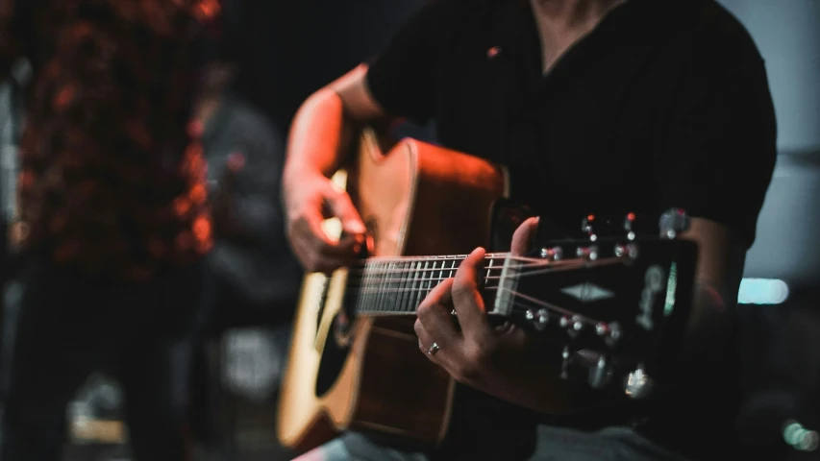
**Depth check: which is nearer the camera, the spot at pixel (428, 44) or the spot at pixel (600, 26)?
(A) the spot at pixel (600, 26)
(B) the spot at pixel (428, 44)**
A

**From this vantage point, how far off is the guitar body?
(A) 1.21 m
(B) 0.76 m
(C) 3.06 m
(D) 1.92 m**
D

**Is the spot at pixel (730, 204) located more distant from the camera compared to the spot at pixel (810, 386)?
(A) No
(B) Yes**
A

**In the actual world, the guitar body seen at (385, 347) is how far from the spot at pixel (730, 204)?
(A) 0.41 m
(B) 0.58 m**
B

